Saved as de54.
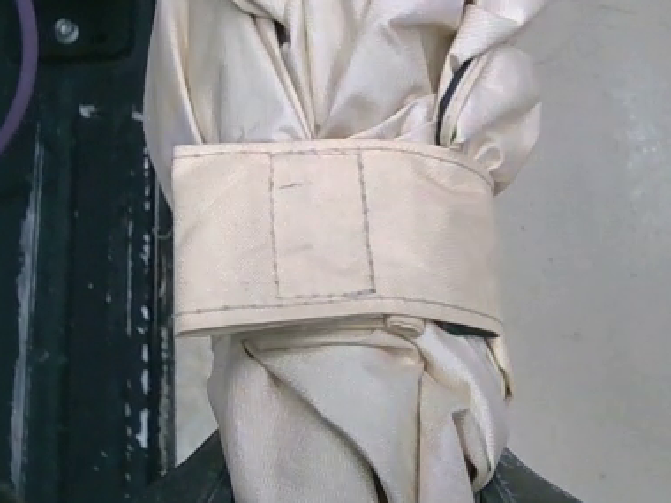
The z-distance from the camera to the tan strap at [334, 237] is 10.8cm.
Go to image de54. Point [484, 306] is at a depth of 11.3cm.
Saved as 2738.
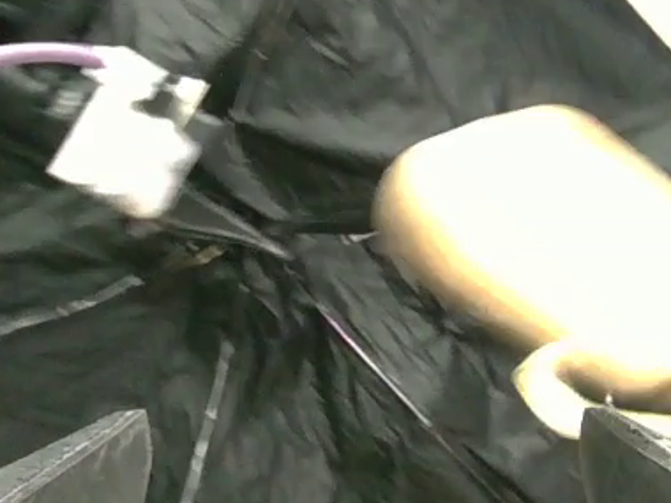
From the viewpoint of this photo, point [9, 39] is 39.7cm away.
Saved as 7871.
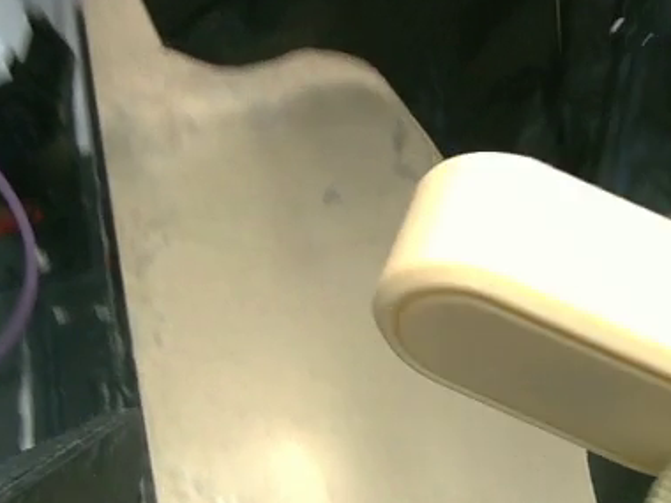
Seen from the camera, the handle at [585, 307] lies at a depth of 7.9cm.
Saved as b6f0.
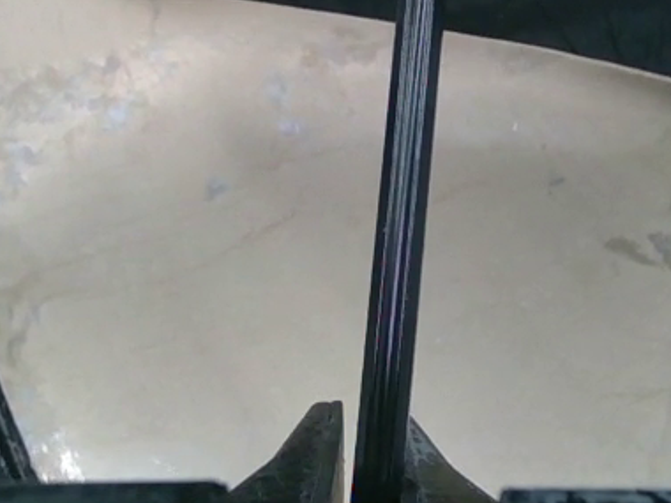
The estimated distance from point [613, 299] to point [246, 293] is 23.0cm.
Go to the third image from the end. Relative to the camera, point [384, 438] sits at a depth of 60.6cm.
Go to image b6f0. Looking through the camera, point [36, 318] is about 51.3cm away.
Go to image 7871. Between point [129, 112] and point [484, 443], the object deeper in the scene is point [129, 112].
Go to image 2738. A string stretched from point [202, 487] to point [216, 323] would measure 12.1cm.
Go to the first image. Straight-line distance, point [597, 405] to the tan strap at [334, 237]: 30.7cm.
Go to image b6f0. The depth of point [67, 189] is 55.7cm.
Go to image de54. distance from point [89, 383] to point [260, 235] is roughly 31.3cm
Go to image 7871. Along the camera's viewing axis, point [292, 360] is 56.9cm out.
